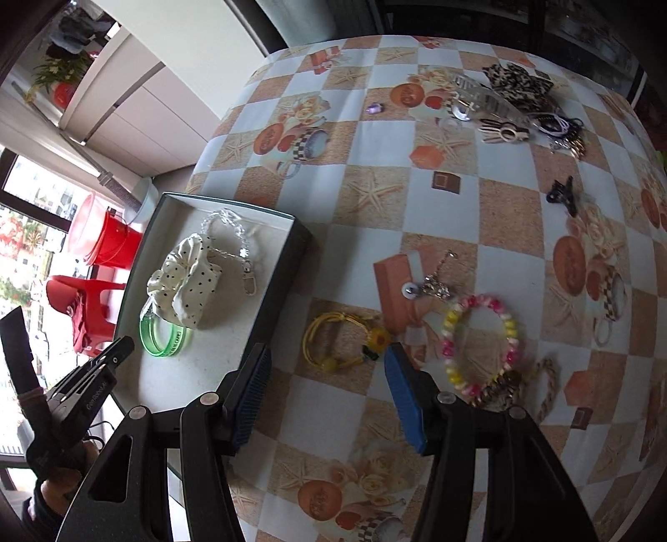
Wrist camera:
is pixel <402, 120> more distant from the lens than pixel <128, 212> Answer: no
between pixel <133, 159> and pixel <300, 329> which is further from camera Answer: pixel <133, 159>
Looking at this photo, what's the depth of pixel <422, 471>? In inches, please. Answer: about 6in
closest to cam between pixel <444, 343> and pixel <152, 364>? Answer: pixel <444, 343>
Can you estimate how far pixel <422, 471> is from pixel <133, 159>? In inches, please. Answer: about 69in
